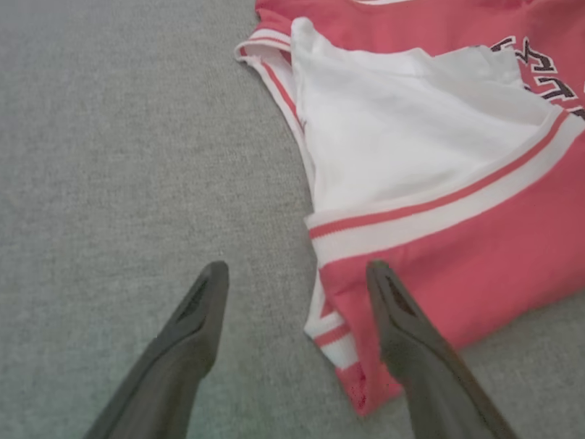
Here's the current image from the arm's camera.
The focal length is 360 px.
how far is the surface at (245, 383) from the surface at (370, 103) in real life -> 13.2 cm.
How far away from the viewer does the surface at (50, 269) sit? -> 11.5 cm.
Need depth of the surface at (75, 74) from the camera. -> 17.3 cm.
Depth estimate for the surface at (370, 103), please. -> 16.8 cm.
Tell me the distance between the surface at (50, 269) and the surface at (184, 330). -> 6.8 cm.
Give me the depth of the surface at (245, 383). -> 10.5 cm.
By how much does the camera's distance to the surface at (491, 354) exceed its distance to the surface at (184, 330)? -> 4.3 cm.
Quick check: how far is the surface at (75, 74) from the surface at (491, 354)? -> 21.7 cm.
